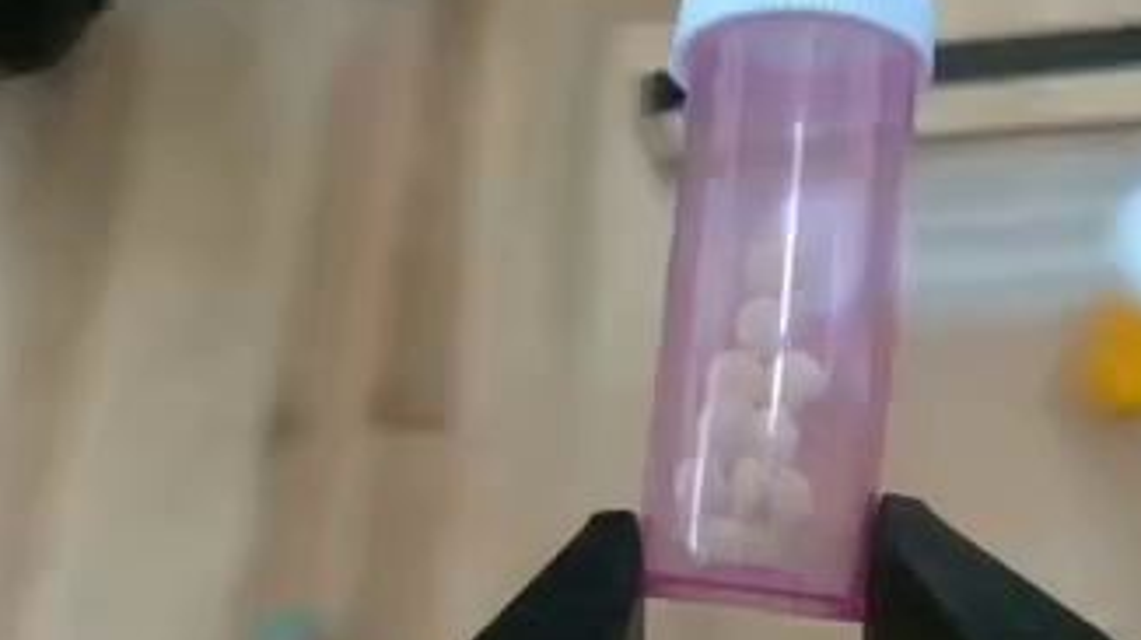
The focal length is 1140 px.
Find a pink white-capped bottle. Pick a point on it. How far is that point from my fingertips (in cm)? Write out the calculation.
Where the fingertips would meet: pixel (736, 556), depth: about 10.9 cm
Pink white-capped bottle: pixel (785, 288), depth: about 10.9 cm
Ahead = object depth - fingertip depth = 10.9 - 10.9 = 0.0 cm
Right of the fingertips: about 0.5 cm
Down from the fingertips: about -2.6 cm
Distance = sqrt(ahead^2 + right^2 + down^2) = sqrt(0.0^2 + 0.5^2 + (-2.6)^2) = 2.6 cm
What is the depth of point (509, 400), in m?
0.44
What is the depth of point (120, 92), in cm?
54.1
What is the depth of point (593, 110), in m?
0.48
